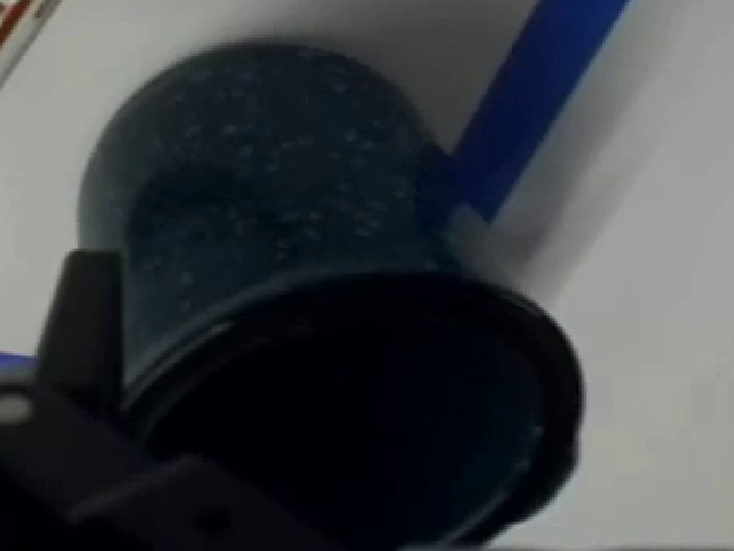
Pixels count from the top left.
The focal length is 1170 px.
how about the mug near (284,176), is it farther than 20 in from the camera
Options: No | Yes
No
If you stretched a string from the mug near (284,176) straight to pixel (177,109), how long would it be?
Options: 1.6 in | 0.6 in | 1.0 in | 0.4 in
1.6 in
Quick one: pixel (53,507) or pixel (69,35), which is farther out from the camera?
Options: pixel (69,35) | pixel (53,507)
pixel (69,35)
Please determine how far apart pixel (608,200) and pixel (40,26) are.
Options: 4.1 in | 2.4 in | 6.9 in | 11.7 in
6.9 in
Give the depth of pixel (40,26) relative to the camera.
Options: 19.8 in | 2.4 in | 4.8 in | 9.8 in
9.8 in
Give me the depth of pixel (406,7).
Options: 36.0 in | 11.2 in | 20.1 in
11.2 in
